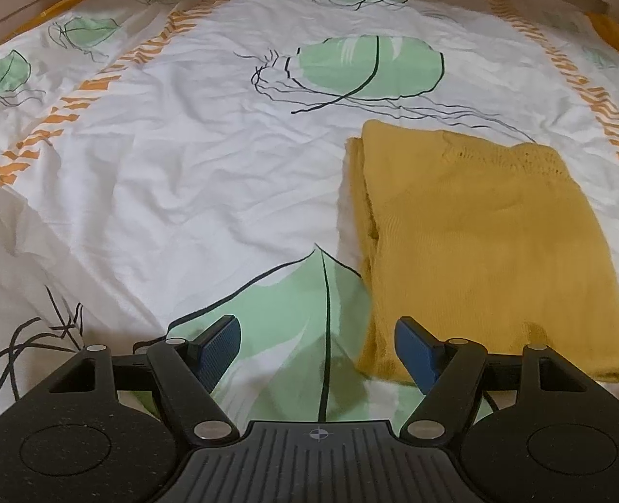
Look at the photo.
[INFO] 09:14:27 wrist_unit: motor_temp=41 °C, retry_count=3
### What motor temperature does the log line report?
41 °C

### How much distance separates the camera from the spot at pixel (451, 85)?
About 414 mm from the camera.

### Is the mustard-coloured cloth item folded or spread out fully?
Folded

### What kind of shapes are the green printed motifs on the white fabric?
Leaves

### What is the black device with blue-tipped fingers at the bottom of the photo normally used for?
Gripping

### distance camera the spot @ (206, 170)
It's about 295 mm away.

